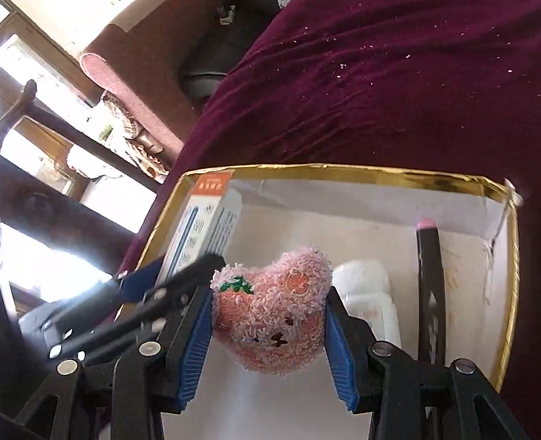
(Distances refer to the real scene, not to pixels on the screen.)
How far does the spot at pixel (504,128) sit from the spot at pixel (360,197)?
12.7 centimetres
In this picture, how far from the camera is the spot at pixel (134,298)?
15.8 centimetres
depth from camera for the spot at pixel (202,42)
109.2 centimetres
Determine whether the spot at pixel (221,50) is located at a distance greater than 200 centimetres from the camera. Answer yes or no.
No
